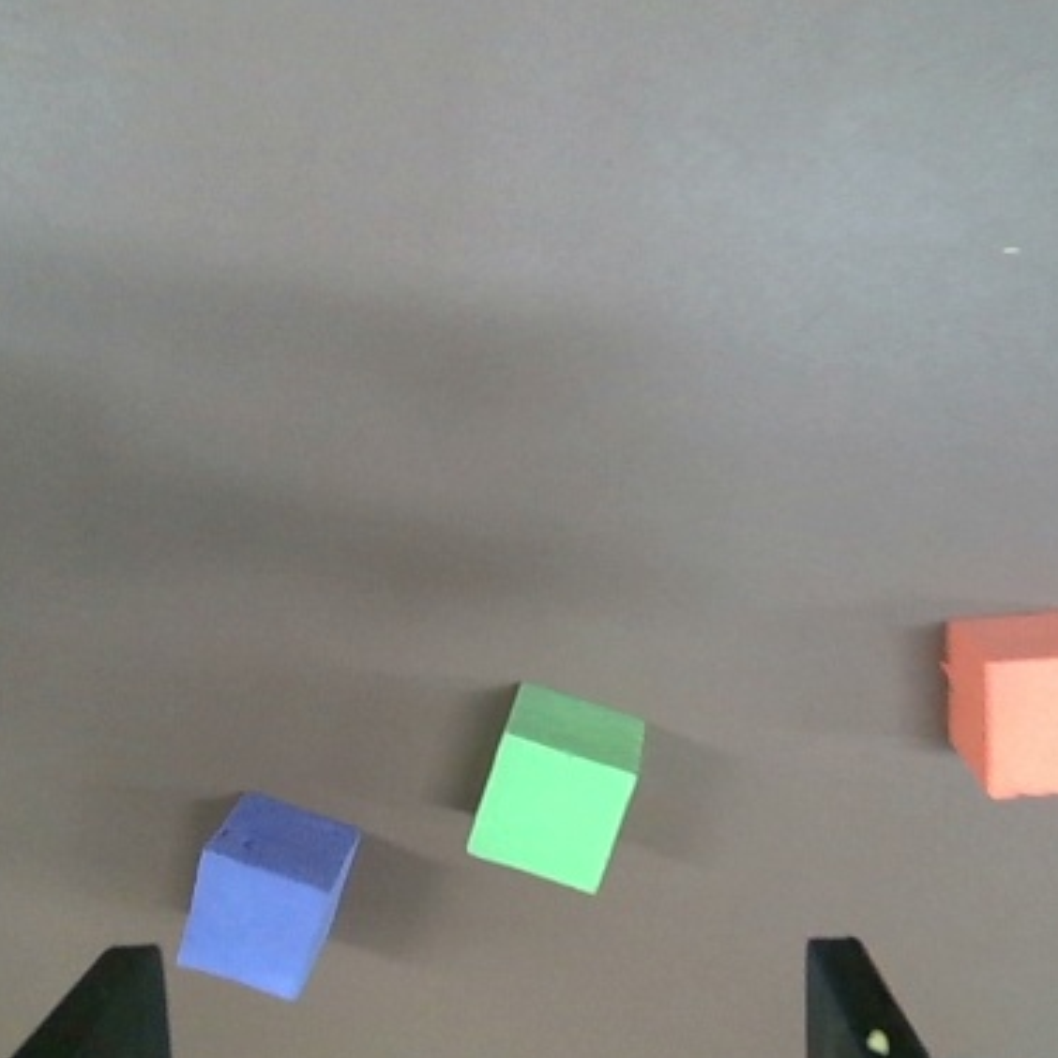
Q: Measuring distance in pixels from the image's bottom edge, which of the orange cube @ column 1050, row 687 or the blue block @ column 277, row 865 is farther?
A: the orange cube
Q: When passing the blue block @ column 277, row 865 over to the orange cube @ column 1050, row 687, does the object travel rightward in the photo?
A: yes
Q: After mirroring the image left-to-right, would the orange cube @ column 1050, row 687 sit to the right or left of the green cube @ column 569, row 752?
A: left
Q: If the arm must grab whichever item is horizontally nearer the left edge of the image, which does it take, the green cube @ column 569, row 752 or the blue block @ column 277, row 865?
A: the blue block
